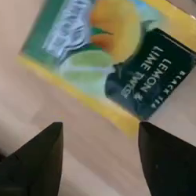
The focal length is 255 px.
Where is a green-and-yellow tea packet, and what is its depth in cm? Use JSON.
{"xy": [112, 65], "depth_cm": 12.5}
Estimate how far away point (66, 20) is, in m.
0.121
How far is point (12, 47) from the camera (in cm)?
14.0
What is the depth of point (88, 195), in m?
0.174
